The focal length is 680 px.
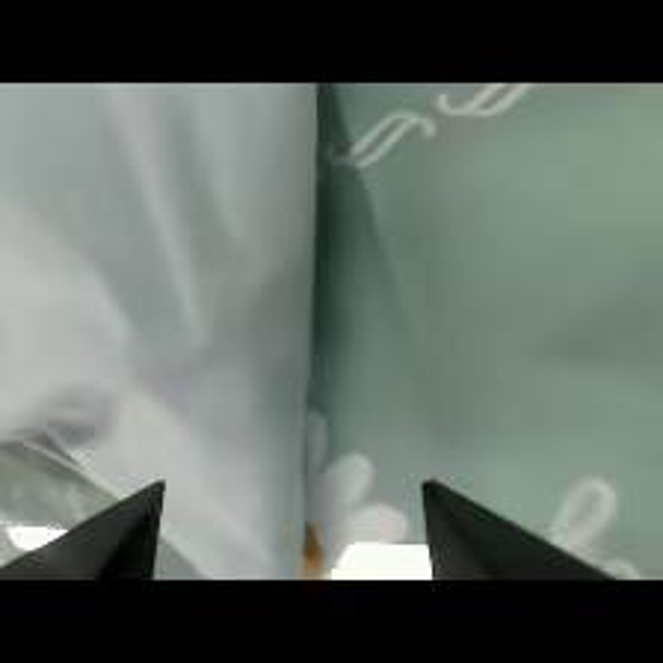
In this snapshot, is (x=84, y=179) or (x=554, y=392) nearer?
(x=554, y=392)

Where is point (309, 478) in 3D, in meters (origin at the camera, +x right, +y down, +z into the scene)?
(0.008, 0.039, 0.242)

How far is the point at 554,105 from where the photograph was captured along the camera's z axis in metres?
0.146

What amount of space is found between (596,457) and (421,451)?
0.051 m

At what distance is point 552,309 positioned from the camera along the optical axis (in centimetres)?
16.3

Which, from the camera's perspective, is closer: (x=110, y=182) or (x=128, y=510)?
(x=128, y=510)

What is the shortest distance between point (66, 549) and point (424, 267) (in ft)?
0.368

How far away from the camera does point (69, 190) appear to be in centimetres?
25.9

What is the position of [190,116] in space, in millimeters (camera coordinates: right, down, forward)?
(-29, -76, 205)

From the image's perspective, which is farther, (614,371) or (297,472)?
(297,472)

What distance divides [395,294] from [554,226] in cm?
4.8

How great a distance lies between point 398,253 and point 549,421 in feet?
0.194

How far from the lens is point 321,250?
0.199 metres

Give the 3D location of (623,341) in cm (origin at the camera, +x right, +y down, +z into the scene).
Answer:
(7.7, -0.6, 15.5)

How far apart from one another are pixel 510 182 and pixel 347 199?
0.046 metres

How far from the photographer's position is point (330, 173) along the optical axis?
7.38 inches

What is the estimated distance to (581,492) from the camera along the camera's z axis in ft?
0.578

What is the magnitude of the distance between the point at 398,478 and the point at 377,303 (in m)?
0.058

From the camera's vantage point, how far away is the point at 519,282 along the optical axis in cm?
16.6

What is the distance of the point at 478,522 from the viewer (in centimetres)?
16.3

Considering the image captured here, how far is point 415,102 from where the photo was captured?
16.5cm
